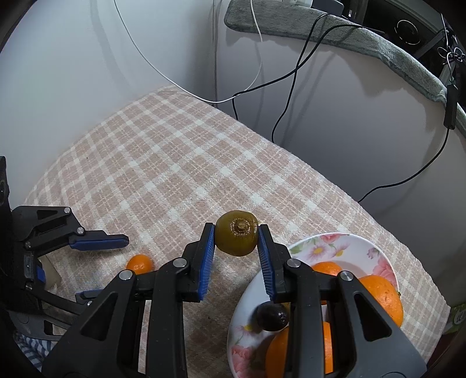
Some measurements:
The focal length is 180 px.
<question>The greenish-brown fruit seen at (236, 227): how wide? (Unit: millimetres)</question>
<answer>27 mm</answer>
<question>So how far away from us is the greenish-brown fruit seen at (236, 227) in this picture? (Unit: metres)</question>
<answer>0.107 m</answer>
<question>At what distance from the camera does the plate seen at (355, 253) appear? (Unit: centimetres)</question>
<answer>13.4 cm</answer>
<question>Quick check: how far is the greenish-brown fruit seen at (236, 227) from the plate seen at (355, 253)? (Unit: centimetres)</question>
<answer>12.4 cm</answer>
